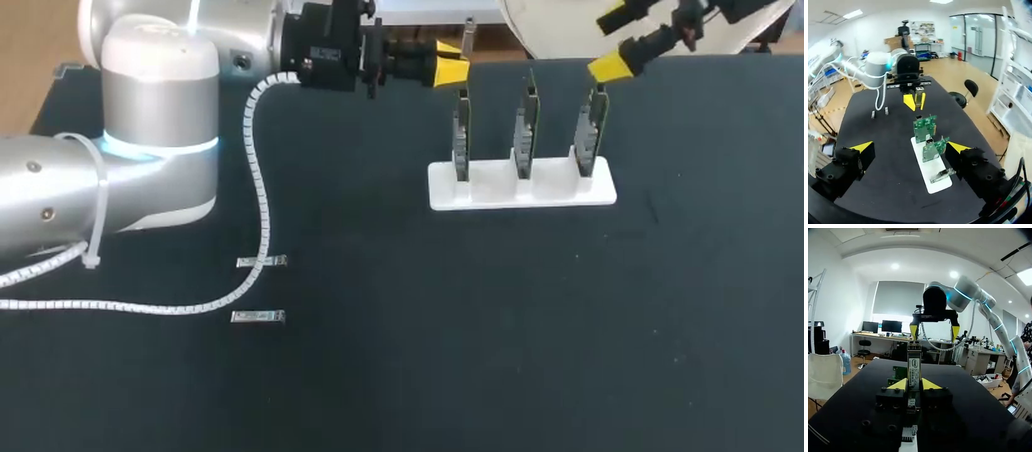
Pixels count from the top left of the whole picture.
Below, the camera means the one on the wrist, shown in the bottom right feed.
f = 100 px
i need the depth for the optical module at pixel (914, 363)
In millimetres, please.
111mm or so.
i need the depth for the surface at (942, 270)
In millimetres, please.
1973mm or so.
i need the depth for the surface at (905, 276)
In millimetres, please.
2516mm or so.
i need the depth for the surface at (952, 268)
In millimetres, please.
1792mm or so.
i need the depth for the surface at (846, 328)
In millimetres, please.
2045mm or so.
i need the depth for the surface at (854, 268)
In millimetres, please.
1727mm or so.
